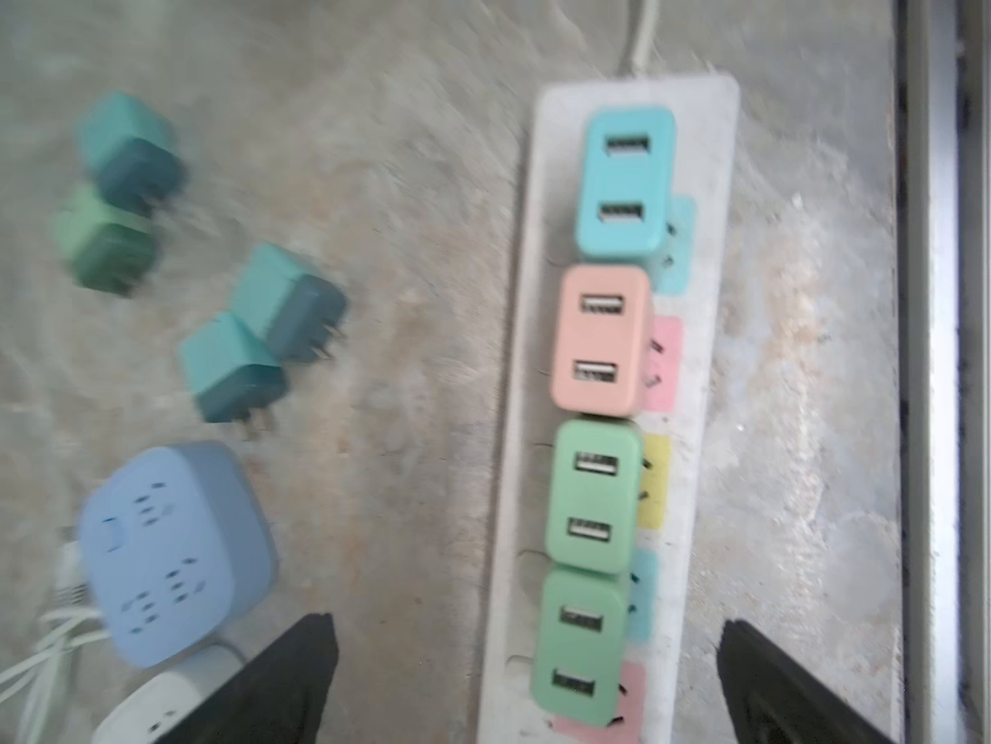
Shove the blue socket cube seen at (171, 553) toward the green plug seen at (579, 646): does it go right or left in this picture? Right.
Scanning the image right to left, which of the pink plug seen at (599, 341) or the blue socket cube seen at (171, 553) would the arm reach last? The blue socket cube.
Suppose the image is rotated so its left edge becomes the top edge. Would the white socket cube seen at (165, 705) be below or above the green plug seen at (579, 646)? Above.
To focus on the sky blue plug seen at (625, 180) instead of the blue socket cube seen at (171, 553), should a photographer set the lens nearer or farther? Nearer.
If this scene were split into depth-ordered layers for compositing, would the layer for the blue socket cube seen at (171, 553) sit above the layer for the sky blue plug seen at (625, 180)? No.
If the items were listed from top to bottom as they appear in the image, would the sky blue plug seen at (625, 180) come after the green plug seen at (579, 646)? No.
